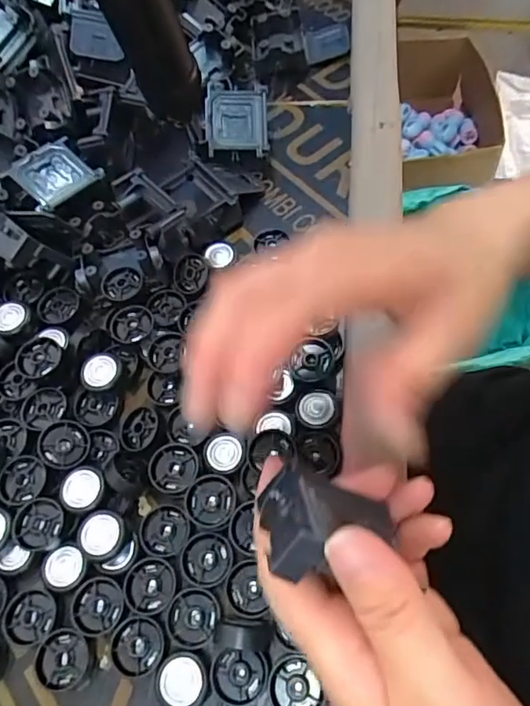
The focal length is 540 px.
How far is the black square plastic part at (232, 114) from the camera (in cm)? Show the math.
Opposite edges: (214, 80), (214, 152)
Actual span ≈ 4.8 cm
Span in pixels = 152 - 80 = 72 px
Depth = focal length * actual span / span in pixels = 540 * 4.8 / 72 = 36.0 cm
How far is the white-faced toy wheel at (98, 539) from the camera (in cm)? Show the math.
Opposite edges: (101, 510), (101, 560)
Actual span ≈ 2.4 cm
Span in pixels = 560 - 510 = 50 px
Depth = focal length * actual span / span in pixels = 540 * 2.4 / 50 = 25.9 cm
